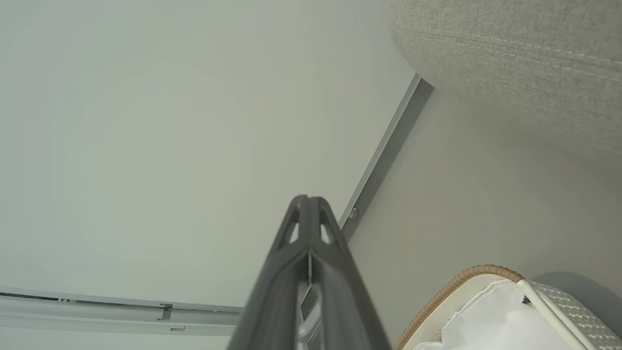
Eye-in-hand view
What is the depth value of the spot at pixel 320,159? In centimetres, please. Estimated at 73.5 cm.
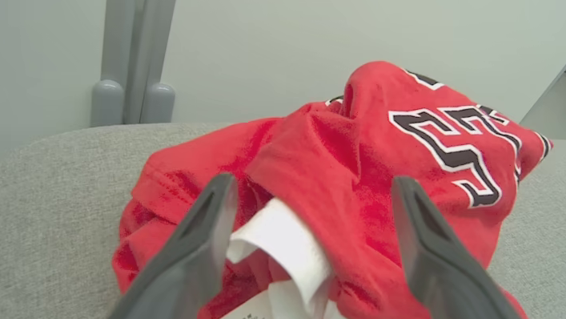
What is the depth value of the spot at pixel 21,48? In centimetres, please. Estimated at 47.3 cm.
